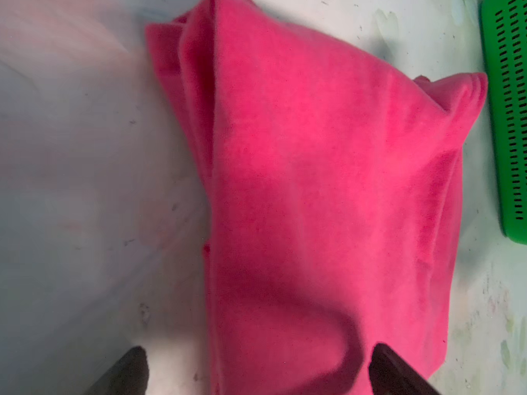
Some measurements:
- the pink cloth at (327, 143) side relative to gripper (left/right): right
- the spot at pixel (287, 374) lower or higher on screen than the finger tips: lower
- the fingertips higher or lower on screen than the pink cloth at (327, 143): lower
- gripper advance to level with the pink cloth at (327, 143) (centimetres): 4
